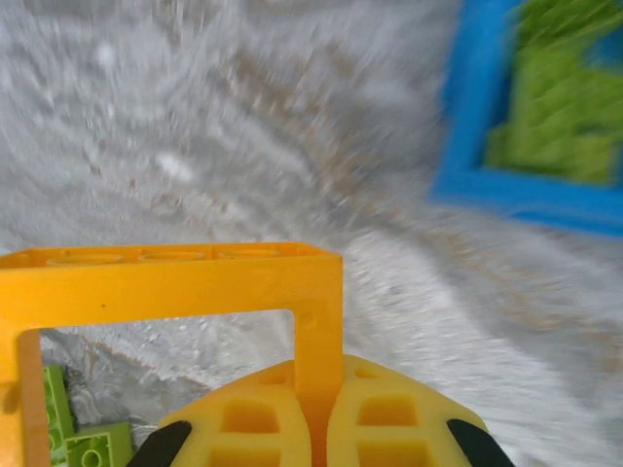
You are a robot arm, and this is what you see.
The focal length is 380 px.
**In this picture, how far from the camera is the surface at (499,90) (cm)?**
approximately 21.8 cm

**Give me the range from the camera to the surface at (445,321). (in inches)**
approximately 9.0 in

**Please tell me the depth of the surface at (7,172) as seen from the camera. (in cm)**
approximately 29.4 cm

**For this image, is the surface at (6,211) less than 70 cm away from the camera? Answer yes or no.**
yes

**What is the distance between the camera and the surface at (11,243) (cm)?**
approximately 28.6 cm

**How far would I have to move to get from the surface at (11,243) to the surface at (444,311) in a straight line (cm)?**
approximately 31.6 cm

